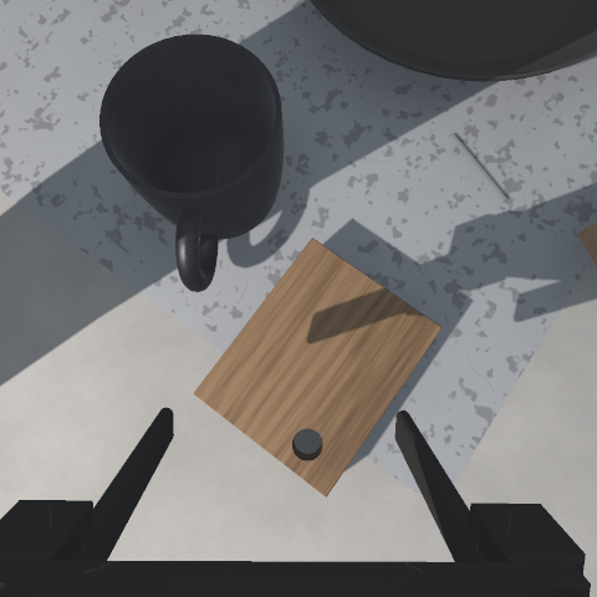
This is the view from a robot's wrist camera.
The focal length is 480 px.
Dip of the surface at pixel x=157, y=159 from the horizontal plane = 81 deg
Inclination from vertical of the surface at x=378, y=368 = 90 deg
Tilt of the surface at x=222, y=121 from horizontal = 80 deg
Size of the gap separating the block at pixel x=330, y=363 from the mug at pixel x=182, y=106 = 2.5 cm
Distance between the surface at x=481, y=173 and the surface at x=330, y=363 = 14.1 cm
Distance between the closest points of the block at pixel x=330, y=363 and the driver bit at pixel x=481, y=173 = 8.6 cm
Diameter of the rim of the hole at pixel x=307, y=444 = 1.4 cm
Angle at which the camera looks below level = 78 deg
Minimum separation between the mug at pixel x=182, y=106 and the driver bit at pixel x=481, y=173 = 9.9 cm
